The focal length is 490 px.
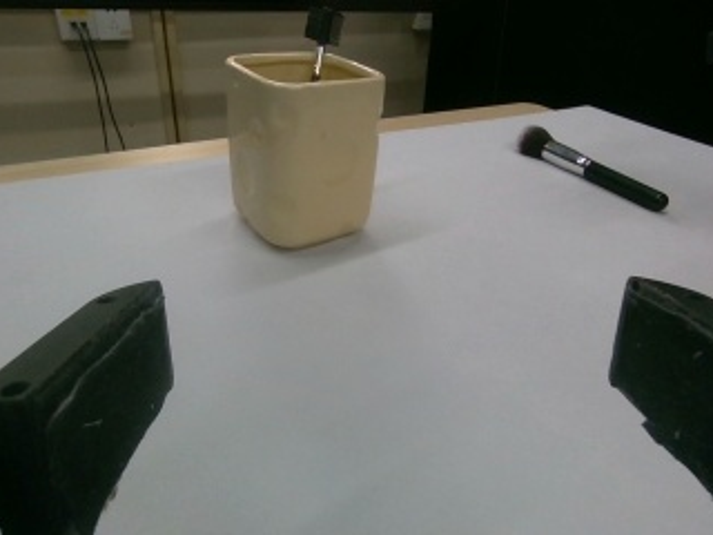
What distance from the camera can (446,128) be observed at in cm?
57.2

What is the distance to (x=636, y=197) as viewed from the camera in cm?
43.1

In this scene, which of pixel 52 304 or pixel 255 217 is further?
pixel 255 217

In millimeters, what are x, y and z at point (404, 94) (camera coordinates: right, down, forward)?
(191, -695, 1948)

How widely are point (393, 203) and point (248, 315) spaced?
175 millimetres

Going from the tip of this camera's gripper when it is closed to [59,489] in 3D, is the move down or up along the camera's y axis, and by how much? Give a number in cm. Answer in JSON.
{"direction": "down", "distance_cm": 2.1}

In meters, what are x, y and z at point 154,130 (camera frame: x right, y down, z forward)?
(-0.605, -0.411, 1.429)

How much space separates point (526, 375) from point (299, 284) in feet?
0.449

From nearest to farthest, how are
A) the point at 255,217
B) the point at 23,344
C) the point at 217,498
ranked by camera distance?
1. the point at 217,498
2. the point at 23,344
3. the point at 255,217

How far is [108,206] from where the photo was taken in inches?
13.84

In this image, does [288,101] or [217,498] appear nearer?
[217,498]

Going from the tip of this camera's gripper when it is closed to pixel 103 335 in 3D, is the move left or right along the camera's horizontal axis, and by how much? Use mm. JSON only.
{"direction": "left", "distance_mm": 45}

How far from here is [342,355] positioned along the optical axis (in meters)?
0.246

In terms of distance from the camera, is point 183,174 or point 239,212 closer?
point 239,212

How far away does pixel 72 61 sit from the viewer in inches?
47.71

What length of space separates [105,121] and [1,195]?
3.688ft

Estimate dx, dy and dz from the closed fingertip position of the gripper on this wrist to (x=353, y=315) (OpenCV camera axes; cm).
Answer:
(-0.9, 1.9, 16.0)

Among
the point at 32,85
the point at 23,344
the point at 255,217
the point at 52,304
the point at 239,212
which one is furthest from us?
the point at 32,85

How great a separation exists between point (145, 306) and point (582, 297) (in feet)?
0.943

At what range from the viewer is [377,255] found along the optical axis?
32.8 centimetres

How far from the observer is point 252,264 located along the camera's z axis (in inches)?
12.07

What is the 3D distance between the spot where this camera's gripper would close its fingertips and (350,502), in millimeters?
105

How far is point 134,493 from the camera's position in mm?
176

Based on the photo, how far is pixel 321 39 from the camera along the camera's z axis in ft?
1.083

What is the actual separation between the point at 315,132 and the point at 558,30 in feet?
4.166

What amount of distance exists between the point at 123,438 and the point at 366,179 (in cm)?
26.3

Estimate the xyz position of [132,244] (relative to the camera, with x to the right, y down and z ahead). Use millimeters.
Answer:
(-148, -15, 314)
